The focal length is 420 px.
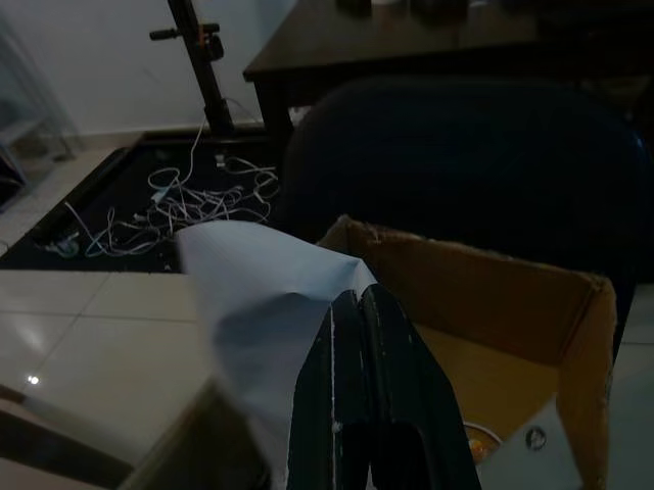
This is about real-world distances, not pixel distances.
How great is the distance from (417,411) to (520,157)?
1.329ft

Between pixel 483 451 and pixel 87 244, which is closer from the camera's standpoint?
pixel 483 451

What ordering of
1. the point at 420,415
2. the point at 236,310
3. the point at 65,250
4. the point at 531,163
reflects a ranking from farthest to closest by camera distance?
the point at 65,250, the point at 531,163, the point at 236,310, the point at 420,415

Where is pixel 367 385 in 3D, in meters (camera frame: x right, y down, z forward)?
(0.007, 0.025, 0.072)

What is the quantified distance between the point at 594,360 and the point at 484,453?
153mm

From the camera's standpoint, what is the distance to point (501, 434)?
45.1 centimetres

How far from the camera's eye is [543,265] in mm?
406

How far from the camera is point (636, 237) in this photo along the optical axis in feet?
1.245

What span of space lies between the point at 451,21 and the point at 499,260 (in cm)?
49.3

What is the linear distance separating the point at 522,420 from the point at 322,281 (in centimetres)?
44.9

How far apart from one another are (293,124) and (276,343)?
651 mm

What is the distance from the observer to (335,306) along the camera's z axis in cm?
9.5

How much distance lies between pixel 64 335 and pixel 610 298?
1.306 m

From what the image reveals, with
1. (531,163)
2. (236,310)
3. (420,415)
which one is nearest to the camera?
(420,415)

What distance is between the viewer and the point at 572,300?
412 millimetres

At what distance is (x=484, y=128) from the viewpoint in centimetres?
42.4

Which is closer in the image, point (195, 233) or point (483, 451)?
point (195, 233)

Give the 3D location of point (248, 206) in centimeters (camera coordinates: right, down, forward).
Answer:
(-27.9, -12.5, 148.5)

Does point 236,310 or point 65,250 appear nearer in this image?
point 236,310

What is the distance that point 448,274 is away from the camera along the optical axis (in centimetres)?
47.2

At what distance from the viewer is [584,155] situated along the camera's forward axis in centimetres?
38.7

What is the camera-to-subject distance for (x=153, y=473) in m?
0.322

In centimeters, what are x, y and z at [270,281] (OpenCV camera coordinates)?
(-1.6, 1.1, 11.5)
